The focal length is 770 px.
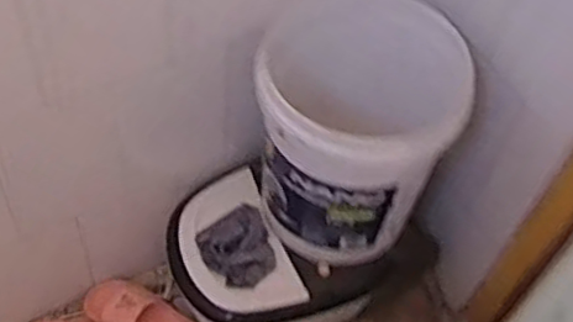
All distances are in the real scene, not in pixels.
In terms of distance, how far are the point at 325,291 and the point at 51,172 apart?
21.23 inches

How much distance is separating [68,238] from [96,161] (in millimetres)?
220

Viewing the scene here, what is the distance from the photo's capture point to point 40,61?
3.580 feet

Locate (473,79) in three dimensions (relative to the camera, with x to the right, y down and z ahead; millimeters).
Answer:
(291, -126, 1229)

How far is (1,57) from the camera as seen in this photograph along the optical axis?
104.3 centimetres

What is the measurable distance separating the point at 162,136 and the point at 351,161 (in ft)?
1.422

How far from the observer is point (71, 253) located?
1537mm

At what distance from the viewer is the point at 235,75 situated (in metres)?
1.339

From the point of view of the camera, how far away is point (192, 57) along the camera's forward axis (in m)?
1.256

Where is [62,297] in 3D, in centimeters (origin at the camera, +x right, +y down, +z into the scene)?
(-49.0, 29.9, 163.9)

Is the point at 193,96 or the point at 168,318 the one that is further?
the point at 168,318

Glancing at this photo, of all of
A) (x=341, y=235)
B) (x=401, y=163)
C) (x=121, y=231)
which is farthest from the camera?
(x=121, y=231)

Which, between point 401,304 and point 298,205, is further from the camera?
point 401,304

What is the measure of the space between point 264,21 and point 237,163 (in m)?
0.407

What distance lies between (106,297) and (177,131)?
457mm

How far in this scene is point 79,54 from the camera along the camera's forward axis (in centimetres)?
112.2

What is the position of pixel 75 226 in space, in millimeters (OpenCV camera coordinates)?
(-410, 127, 1472)

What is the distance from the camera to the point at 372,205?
123.5cm

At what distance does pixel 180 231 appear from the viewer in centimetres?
147.7

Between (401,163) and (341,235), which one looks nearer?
(401,163)

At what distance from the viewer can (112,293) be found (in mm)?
1635

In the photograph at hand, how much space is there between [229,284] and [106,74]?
46.0cm

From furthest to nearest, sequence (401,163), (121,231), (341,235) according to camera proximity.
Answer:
1. (121,231)
2. (341,235)
3. (401,163)
